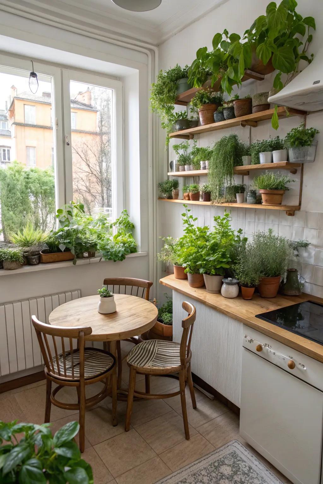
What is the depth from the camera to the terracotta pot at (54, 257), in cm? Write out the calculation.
Opposite edges: (40, 257), (73, 257)
Physical span across the line of sight: about 29.2 cm
Span in pixels = 73 - 40 = 33 px
Focal length: about 340 px
Depth = focal length * physical span / span in pixels = 340 * 29.2 / 33 = 300.8 cm
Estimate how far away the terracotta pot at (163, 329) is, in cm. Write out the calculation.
Opposite edges: (152, 328), (172, 333)
Physical span across the line of sight: about 18.6 cm
Span in pixels = sqrt((172 - 152)^2 + (333 - 328)^2) = 21 px
Depth = focal length * physical span / span in pixels = 340 * 18.6 / 21 = 301.1 cm
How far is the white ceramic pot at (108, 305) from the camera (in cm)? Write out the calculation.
Opposite edges: (107, 297), (107, 314)
Physical span across the line of sight: about 12.2 cm
Span in pixels = 314 - 297 = 17 px
Depth = focal length * physical span / span in pixels = 340 * 12.2 / 17 = 244.0 cm
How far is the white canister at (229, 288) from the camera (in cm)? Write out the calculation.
Opposite edges: (229, 277), (229, 298)
Physical span across the line of sight: about 14.5 cm
Span in pixels = 298 - 277 = 21 px
Depth = focal length * physical span / span in pixels = 340 * 14.5 / 21 = 234.8 cm
